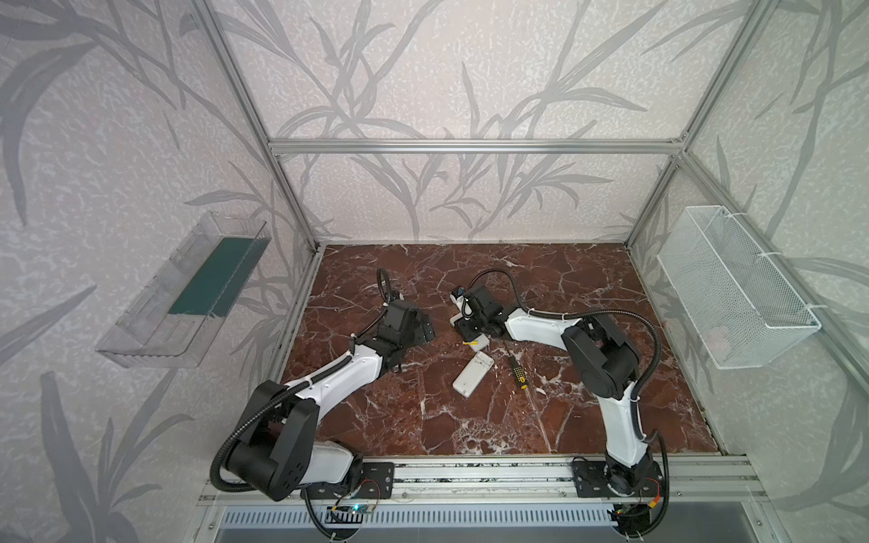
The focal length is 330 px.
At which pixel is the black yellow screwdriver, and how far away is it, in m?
(521, 376), 0.896 m
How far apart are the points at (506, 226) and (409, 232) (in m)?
0.37
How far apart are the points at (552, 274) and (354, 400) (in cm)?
74.8
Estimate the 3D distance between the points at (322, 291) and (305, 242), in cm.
25.5
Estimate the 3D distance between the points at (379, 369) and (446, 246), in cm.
68.6
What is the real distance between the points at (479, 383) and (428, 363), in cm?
15.6
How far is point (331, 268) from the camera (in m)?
1.18
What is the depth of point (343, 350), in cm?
97.5
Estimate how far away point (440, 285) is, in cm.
113.2
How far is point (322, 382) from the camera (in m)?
0.50
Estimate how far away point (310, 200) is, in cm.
113.6
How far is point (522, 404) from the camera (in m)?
0.87
